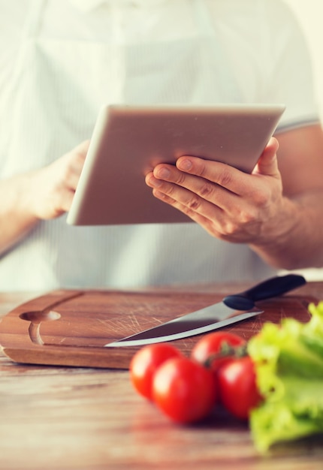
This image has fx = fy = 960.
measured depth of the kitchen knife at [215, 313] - 1.14 metres
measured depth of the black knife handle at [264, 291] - 1.22 metres
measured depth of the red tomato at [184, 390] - 0.84 metres
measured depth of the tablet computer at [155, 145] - 1.07 metres
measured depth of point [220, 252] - 1.51 metres
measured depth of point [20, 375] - 0.99 metres
